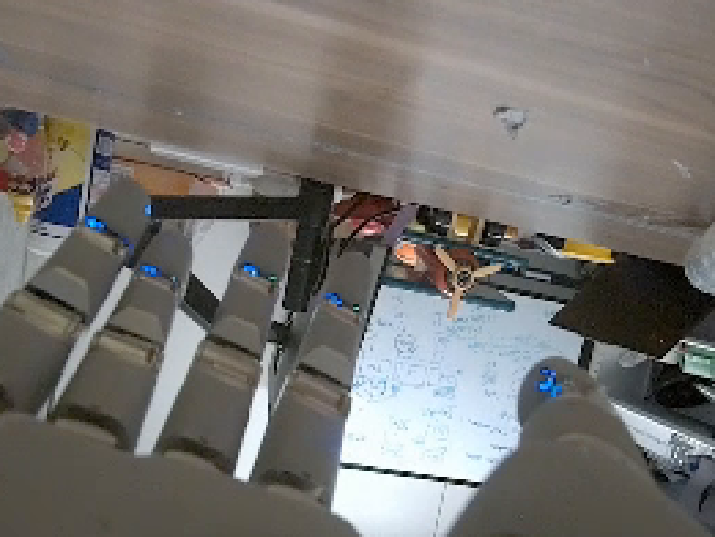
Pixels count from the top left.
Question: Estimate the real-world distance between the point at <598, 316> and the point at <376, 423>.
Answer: The point at <376, 423> lies at a distance from the point at <598, 316> of about 1533 millimeters.

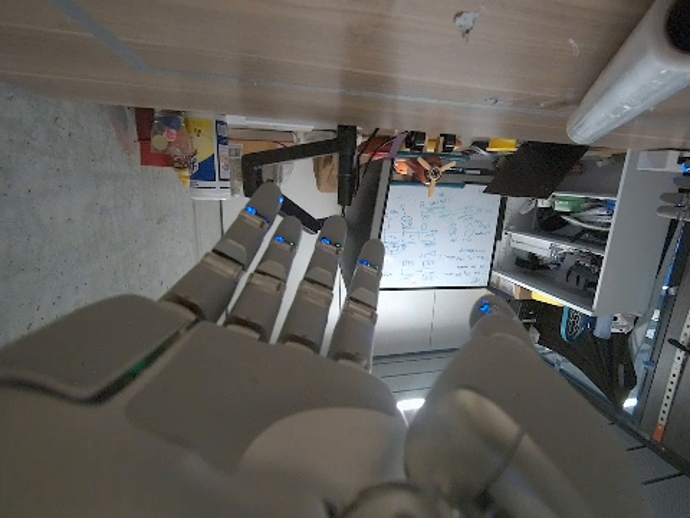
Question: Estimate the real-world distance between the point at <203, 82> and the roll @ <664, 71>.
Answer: The roll @ <664, 71> lies at a distance from the point at <203, 82> of about 438 millimeters.

